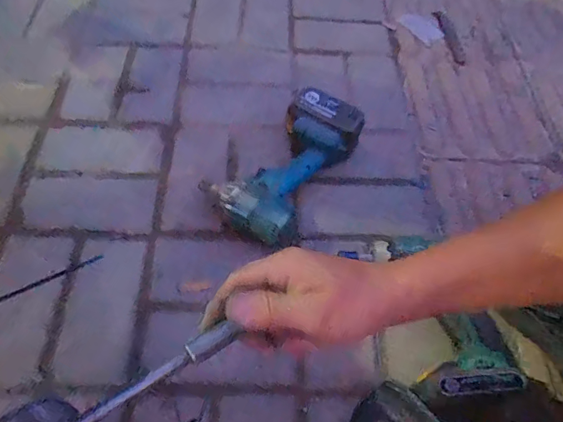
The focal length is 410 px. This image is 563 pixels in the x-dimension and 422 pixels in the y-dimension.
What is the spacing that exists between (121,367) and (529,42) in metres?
0.94

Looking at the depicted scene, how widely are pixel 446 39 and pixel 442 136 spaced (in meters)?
0.26

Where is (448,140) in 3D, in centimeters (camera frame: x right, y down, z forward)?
(28.0, -11.8, 69.5)

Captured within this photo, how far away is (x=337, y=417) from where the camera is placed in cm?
46.9

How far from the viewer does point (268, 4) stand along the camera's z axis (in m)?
0.81

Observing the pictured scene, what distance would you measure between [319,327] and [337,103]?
43.2 centimetres

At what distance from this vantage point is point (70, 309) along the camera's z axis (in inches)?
20.16

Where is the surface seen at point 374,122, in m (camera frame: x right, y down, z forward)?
(0.157, -0.150, 0.701)

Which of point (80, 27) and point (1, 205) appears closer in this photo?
point (1, 205)

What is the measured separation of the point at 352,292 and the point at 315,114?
394 mm

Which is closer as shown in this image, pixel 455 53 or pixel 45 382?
pixel 45 382

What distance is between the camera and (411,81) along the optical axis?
2.525 ft

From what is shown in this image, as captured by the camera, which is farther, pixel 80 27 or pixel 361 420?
pixel 80 27

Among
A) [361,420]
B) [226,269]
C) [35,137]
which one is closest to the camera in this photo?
[361,420]

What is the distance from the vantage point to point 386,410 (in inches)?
18.31

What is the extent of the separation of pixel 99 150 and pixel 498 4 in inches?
35.08

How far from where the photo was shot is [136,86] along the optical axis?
70.4 centimetres

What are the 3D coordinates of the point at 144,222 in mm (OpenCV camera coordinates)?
(-193, 17, 581)

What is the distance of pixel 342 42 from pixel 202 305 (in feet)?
1.84

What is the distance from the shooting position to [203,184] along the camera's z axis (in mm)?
600

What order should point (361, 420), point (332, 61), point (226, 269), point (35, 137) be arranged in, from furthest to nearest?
1. point (332, 61)
2. point (35, 137)
3. point (226, 269)
4. point (361, 420)

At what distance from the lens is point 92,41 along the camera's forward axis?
777 mm

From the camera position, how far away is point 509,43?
82.7cm
